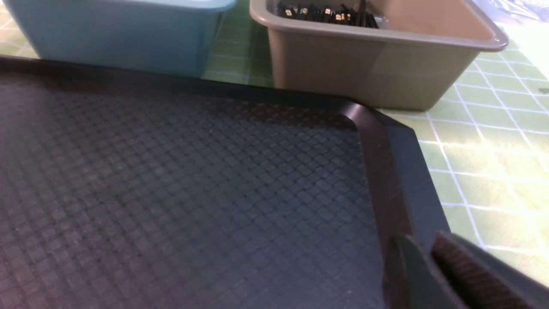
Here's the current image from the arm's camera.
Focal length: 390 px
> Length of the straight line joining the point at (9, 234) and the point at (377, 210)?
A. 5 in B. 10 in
B
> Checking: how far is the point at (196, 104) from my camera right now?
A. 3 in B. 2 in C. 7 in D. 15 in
D
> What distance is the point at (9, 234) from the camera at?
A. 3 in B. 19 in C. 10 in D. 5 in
C
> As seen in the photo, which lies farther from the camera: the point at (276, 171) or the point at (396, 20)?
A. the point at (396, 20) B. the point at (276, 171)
A
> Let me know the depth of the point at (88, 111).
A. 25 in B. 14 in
B
